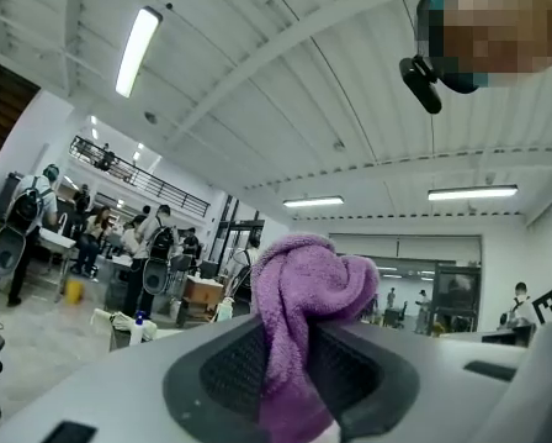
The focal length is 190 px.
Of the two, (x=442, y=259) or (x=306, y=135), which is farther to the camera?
(x=442, y=259)

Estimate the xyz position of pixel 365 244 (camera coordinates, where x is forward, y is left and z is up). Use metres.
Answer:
(4.204, -2.156, -0.564)

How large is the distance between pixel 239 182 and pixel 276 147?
1617 mm

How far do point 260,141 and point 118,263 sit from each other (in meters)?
2.657

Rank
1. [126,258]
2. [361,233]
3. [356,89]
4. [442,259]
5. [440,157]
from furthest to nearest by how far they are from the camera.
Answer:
[361,233], [442,259], [126,258], [440,157], [356,89]

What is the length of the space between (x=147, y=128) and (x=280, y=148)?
7.442ft

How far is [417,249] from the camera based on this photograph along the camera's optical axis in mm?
3372

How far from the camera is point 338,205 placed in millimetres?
3853

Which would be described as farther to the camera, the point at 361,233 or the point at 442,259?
the point at 361,233

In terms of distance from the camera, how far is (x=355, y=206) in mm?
3688

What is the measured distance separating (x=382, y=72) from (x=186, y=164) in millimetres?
3203

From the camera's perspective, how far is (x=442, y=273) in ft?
9.398

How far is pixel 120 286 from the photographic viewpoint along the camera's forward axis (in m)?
2.259

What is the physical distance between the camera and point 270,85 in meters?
1.608

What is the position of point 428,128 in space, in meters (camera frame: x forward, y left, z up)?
(1.473, -1.556, 0.966)

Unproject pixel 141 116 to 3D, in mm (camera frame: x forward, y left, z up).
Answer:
(2323, 2094, 1626)

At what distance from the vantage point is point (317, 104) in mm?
1685

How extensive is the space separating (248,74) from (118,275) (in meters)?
3.136

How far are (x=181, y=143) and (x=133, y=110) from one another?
950mm

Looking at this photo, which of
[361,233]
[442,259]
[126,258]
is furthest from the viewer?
[361,233]

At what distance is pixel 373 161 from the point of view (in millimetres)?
2241

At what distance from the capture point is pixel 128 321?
674mm

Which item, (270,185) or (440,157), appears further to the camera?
(270,185)
